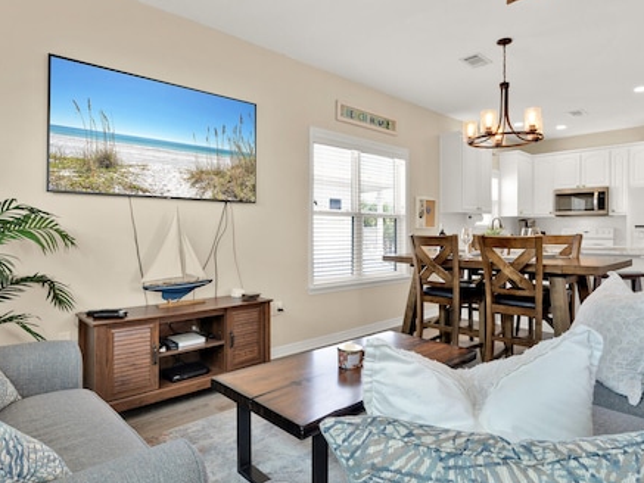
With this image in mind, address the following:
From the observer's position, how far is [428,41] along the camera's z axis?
3.60 m

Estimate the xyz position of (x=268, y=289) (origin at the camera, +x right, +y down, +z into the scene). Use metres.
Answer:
(-0.45, 0.42, 3.86)

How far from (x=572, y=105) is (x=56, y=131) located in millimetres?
5272

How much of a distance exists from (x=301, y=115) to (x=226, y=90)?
77 centimetres

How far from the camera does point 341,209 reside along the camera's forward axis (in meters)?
4.54

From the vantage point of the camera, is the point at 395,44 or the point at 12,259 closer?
the point at 12,259

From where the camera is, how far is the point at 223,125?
3536 mm

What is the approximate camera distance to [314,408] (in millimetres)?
1619

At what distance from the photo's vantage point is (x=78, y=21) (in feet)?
9.59

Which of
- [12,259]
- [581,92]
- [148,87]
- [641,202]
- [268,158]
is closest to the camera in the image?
[12,259]

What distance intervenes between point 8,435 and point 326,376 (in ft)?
4.13

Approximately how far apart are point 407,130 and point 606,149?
10.8ft

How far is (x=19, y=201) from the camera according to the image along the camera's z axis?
2.72m

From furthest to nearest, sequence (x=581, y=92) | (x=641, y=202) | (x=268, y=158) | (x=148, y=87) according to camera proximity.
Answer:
(x=641, y=202) > (x=581, y=92) > (x=268, y=158) > (x=148, y=87)

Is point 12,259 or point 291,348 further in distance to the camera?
point 291,348

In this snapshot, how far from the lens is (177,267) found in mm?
3129

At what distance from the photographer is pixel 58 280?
282cm

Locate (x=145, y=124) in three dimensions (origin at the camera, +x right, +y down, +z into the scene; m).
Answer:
(-1.22, -0.81, 3.16)

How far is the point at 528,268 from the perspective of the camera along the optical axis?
10.3 feet

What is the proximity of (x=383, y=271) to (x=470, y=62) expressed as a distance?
7.73 ft

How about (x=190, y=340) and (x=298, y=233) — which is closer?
(x=190, y=340)

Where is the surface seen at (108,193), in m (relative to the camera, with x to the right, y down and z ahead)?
(-1.40, -0.31, 3.02)

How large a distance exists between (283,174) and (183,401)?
2021mm
